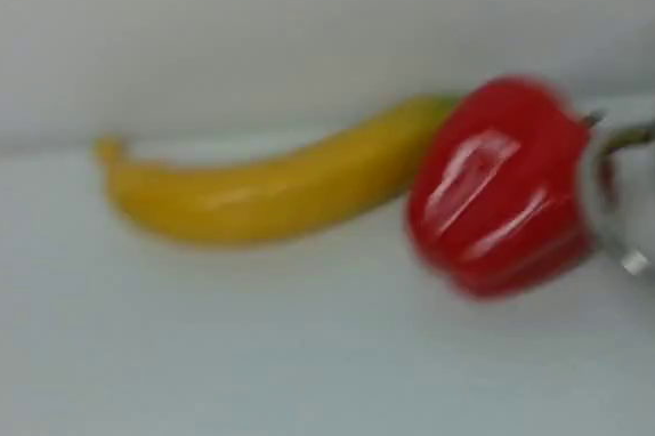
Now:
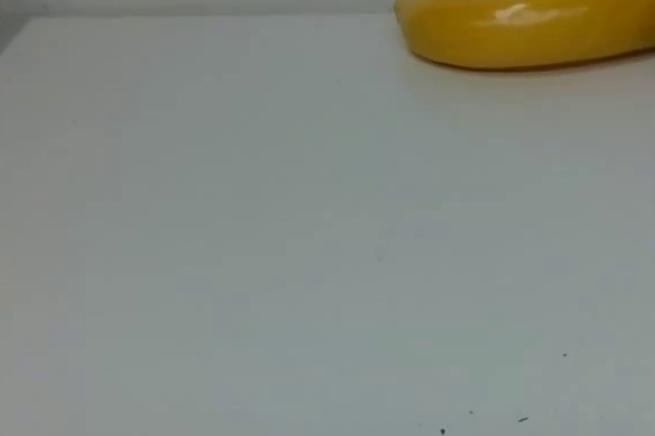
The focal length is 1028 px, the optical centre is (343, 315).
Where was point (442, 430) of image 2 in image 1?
out of view
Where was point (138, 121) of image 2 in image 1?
out of view
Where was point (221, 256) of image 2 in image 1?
out of view
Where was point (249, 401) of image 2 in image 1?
out of view
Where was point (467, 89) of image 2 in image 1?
[187, 273]
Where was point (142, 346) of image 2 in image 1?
out of view
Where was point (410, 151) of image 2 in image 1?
[129, 390]
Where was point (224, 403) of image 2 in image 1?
out of view
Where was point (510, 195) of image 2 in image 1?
out of view
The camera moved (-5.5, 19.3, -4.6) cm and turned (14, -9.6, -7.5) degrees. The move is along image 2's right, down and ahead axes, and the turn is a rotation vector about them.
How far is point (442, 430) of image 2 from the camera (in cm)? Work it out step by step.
In image 1: out of view, so can't triangulate
Estimated depth ~ 31.8 cm
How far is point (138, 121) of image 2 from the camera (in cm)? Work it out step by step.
In image 1: out of view, so can't triangulate
Estimated depth ~ 48.0 cm
